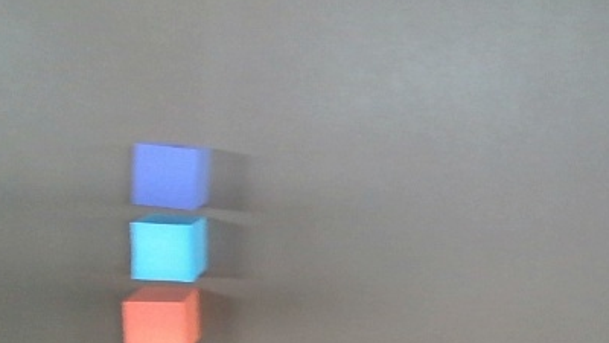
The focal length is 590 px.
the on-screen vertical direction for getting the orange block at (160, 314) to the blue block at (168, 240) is up
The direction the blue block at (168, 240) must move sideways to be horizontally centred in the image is right.
